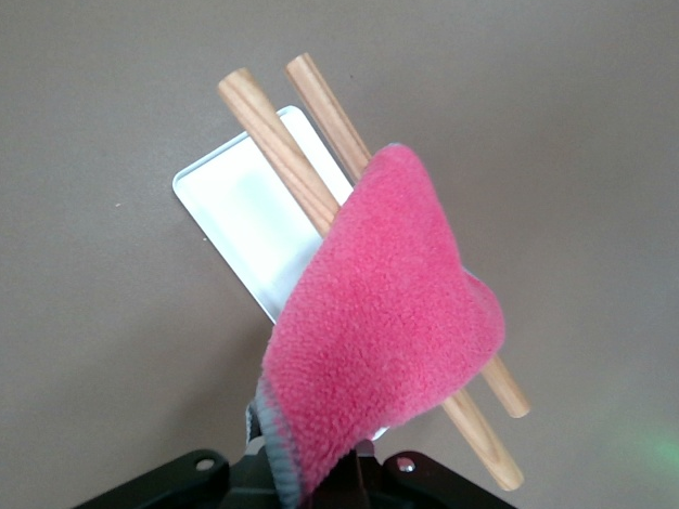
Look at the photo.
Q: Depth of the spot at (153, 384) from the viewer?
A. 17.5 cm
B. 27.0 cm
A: B
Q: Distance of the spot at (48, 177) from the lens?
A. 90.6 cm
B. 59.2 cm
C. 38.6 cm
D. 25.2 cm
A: D
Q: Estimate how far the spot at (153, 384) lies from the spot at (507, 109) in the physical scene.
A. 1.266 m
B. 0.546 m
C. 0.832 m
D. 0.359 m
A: D
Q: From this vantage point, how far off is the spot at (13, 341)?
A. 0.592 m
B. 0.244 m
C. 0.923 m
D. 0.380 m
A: B
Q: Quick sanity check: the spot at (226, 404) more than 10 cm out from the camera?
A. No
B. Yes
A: B
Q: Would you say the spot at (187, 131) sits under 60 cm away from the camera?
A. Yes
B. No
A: A
